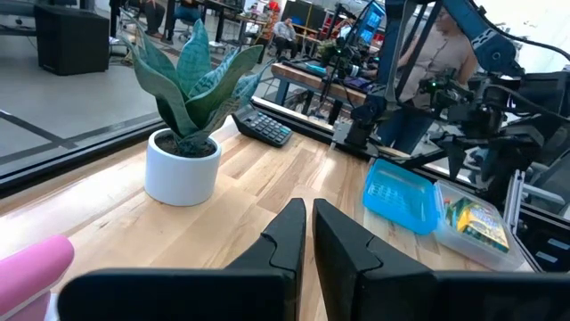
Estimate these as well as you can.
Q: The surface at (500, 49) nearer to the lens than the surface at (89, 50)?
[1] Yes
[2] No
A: 1
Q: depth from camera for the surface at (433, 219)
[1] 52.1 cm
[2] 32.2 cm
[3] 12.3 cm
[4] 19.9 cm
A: 1
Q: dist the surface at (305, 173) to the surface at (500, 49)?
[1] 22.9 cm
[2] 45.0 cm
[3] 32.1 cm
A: 2
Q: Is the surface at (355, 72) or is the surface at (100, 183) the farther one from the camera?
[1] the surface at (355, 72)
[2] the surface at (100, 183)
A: 1
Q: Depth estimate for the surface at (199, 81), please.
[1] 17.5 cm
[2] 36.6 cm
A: 2
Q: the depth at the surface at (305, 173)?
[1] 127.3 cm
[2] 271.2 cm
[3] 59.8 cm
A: 3
